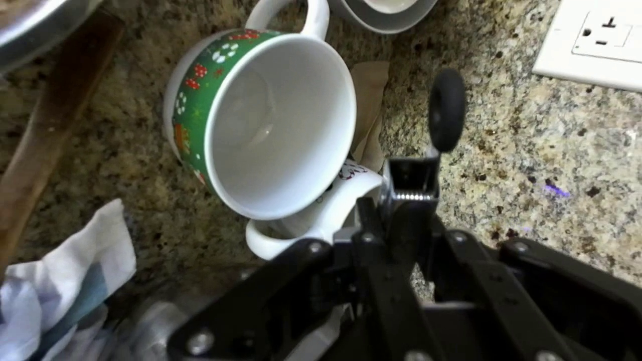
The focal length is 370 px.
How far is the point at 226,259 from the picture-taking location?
0.347 meters

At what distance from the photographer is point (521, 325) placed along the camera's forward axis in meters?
0.078

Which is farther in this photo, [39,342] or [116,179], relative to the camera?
[116,179]

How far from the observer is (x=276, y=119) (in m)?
0.297

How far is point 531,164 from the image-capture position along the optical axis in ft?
1.030

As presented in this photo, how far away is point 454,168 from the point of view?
0.357m

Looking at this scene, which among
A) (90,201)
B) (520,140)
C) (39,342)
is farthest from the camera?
(520,140)

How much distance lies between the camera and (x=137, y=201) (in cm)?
27.0

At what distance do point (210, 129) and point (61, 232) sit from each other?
5.45 inches

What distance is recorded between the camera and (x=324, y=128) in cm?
27.9

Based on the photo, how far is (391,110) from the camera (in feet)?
1.327

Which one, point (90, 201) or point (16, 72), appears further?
point (90, 201)

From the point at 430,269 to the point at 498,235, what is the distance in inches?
8.94

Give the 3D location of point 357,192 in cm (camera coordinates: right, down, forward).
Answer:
(2.6, 0.9, 29.0)

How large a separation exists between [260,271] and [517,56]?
32.1cm

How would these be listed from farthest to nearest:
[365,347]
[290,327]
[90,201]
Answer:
[90,201], [290,327], [365,347]

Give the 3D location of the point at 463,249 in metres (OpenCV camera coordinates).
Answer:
(0.045, 0.022, 0.118)

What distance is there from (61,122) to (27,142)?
0.065ft

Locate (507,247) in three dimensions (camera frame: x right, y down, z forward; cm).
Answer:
(5.9, 2.1, 11.9)

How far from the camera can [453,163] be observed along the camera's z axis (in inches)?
14.08

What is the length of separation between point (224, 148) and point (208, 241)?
0.293 ft

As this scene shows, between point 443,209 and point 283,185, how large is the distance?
0.565 feet

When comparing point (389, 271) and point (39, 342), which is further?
point (39, 342)
